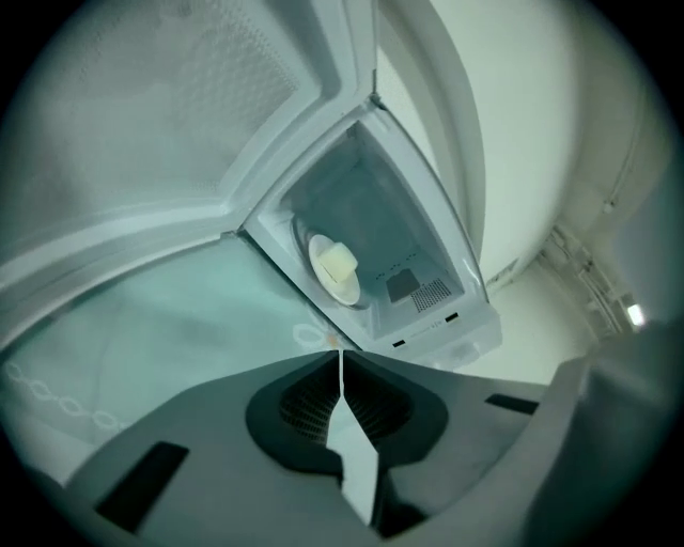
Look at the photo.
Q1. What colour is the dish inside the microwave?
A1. The dish is white.

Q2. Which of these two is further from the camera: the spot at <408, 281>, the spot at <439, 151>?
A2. The spot at <439, 151>

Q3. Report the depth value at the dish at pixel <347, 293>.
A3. About 25.5 centimetres

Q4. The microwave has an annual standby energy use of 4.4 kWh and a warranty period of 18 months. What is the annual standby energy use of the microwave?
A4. The annual standby energy use of the microwave is 4.4 kWh.

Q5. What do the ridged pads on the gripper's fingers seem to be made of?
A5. The ridged pads seem to be made of rubber.

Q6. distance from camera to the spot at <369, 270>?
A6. About 47.7 centimetres

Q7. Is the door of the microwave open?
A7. Yes, the microwave door is open.

